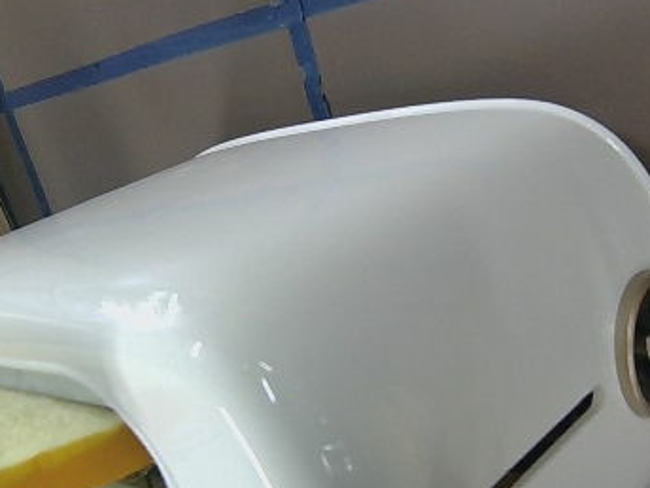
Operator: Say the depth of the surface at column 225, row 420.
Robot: Seen from the camera, the surface at column 225, row 420 lies at a depth of 16.6 centimeters.
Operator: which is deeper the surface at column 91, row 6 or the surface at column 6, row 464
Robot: Of the surface at column 91, row 6 and the surface at column 6, row 464, the one sitting further away is the surface at column 91, row 6.
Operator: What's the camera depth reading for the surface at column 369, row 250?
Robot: The z-distance from the camera to the surface at column 369, row 250 is 19.0 centimeters.
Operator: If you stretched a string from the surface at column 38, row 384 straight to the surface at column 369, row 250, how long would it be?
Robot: The distance from the surface at column 38, row 384 to the surface at column 369, row 250 is 9.8 centimeters.
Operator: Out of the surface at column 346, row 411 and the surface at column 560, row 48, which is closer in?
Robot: In the comparison between the surface at column 346, row 411 and the surface at column 560, row 48, the closer to the camera is the surface at column 346, row 411.
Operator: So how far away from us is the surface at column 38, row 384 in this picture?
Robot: The camera's distance to the surface at column 38, row 384 comes out to 22.8 centimeters.
